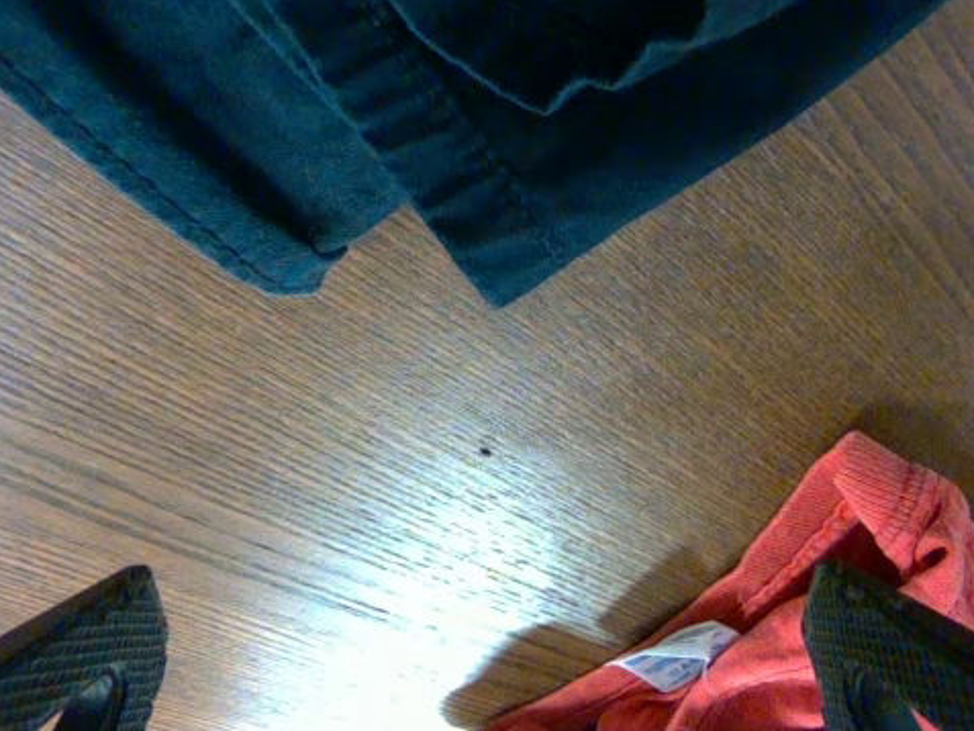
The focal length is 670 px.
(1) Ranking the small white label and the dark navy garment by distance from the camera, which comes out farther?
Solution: The small white label
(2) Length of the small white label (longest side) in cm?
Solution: 3.4 centimetres
